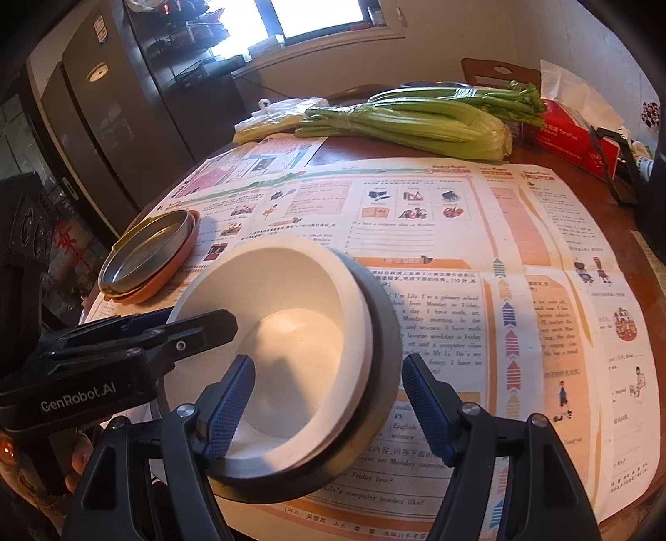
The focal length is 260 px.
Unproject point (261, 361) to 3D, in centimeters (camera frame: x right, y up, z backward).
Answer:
(-4.0, -4.0, -14.0)

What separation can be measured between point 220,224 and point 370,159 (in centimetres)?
21.1

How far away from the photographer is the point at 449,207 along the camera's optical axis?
205 mm

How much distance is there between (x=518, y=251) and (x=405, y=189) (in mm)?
129

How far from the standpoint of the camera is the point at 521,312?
5.03 inches

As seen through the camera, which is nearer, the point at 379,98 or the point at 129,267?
the point at 129,267

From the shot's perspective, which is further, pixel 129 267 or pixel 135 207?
pixel 135 207

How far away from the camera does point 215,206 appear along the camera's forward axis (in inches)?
13.04

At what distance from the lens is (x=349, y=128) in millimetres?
361

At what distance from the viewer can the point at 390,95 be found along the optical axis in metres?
0.397

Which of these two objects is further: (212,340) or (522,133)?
(522,133)

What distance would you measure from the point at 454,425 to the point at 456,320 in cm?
8.6

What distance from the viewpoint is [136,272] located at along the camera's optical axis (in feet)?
0.641

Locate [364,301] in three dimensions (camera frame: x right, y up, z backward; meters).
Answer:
(0.013, -0.004, -0.099)

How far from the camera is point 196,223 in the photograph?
260 millimetres

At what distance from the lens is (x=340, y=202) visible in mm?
245

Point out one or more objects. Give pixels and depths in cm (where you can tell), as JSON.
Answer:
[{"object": "red tissue box", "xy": [574, 133]}, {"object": "dark bowl", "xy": [383, 333], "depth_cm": 10.0}]

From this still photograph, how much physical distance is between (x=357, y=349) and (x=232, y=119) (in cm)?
138.5
